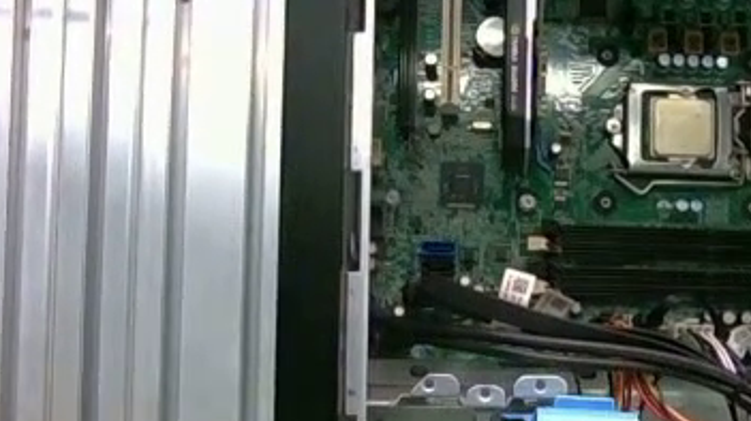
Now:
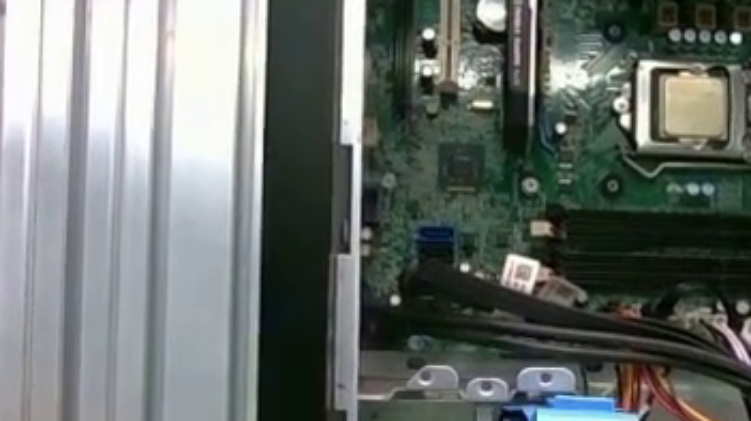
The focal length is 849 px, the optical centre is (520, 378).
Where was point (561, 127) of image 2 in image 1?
[557, 146]
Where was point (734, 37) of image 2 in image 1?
[721, 61]
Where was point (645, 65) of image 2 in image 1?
[636, 87]
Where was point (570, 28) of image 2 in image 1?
[565, 53]
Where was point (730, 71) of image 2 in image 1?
[717, 93]
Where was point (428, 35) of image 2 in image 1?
[431, 60]
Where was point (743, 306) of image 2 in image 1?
[729, 317]
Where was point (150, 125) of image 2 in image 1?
[166, 144]
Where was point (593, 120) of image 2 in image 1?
[587, 140]
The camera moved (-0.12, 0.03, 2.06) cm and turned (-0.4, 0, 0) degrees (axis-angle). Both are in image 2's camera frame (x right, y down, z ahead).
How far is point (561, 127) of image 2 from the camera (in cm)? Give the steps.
Match in image 1: (557, 146)
Lens distortion: small
With the camera's turn undone = (557, 146) rotated by (0.4, 0, 0) degrees = (557, 140)
Disparity in y = 140 - 127 = 13 px
Pixels from centre = 140 - 378 = -238 px
Depth = (focal length * move down - pixels from centre * move ahead) / disparity = (849 * 0.03 - (-238) * 2.06) / 13 = (25.47 - (-490.28)) / 13 = 515.75 / 13 = 39.7 cm
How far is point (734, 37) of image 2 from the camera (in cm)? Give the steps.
Match in image 1: (721, 61)
Lens distortion: small
With the camera's turn undone = (721, 61) rotated by (0.4, 0, 0) degrees = (722, 54)
Disparity in y = 54 - 37 = 17 px
Pixels from centre = 54 - 378 = -324 px
Depth = (focal length * move down - pixels from centre * move ahead) / disparity = (849 * 0.03 - (-324) * 2.06) / 17 = (25.47 - (-667.44)) / 17 = 692.91 / 17 = 40.8 cm
